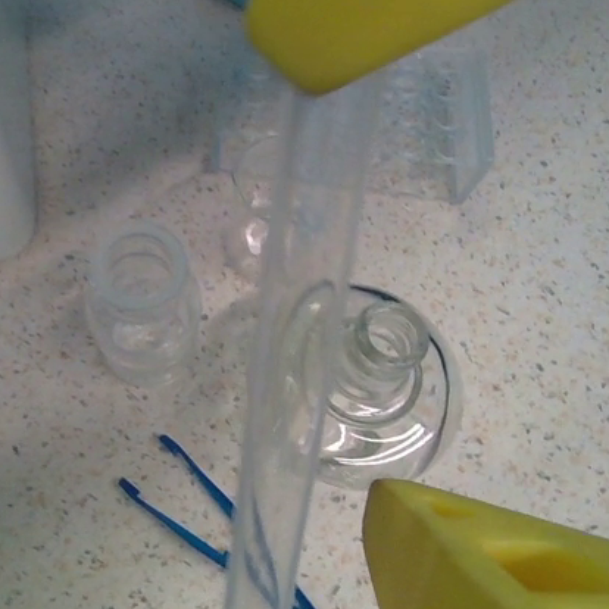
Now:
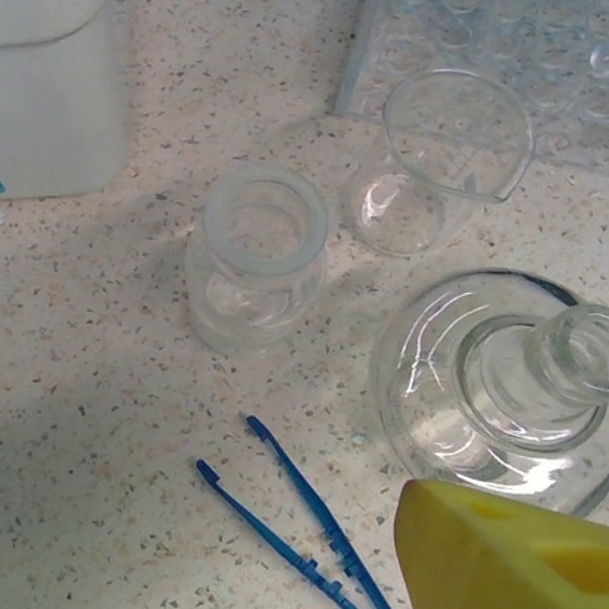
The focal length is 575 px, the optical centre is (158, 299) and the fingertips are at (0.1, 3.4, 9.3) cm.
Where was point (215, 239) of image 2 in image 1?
[100, 285]
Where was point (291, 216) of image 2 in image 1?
[163, 260]
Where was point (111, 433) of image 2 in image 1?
[43, 466]
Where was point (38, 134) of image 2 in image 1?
out of view
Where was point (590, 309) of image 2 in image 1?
[380, 305]
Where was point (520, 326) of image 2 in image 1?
[341, 328]
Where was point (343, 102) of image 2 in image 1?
[215, 161]
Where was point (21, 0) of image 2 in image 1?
out of view
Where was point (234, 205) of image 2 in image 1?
[115, 257]
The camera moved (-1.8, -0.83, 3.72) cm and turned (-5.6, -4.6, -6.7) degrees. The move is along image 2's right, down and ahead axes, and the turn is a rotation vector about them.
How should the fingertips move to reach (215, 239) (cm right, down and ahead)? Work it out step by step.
Match in image 1: (100, 285)
Lens distortion: small
With the camera's turn undone = (100, 285) rotated by (5.6, 4.6, 6.7) degrees = (151, 225)
Shift in x = 151 - 215 = -64 px
Pixels from centre = 151 - 158 = -7 px
Depth = (focal length * move right - pixels from centre * move ahead) / shift = (575 * (-1.8) - (-7) * 3.72) / (-64) = (-1035 - (-26.04)) / (-64) = -1008.96 / (-64) = 15.8 cm
Right of the camera = (x - centre x) * depth / focal length = (215 - 158) * 15.8 / 575 = 1.6 cm
Down from the camera = (y - centre y) * depth / focal length = (239 - 299) * 15.8 / 575 = -1.6 cm
From the fingertips = (right, down, depth) - fingertips = (1.6, -1.6, 15.8) - (0.1, 3.4, 9.3) = (1.5, -5.0, 6.5) cm
If I closed now, would that point be between the fingertips? no
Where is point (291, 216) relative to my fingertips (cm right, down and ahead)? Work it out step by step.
Match in image 1: (163, 260)
Lens distortion: small
With the camera's turn undone = (163, 260) rotated by (5.6, 4.6, 6.7) degrees = (217, 206)
Shift in x = 217 - 291 = -74 px
Pixels from centre = 217 - 158 = 59 px
Depth = (focal length * move right - pixels from centre * move ahead) / shift = (575 * (-1.8) - 59 * 3.72) / (-74) = (-1035 - 219.48) / (-74) = -1254.48 / (-74) = 17.0 cm
Right of the camera = (x - centre x) * depth / focal length = (291 - 158) * 17.0 / 575 = 3.9 cm
Down from the camera = (y - centre y) * depth / focal length = (216 - 299) * 17.0 / 575 = -2.5 cm
From the fingertips = (right, down, depth) - fingertips = (3.9, -2.5, 17.0) - (0.1, 3.4, 9.3) = (3.8, -5.9, 7.7) cm
If I closed now, would that point be between the fingertips? no
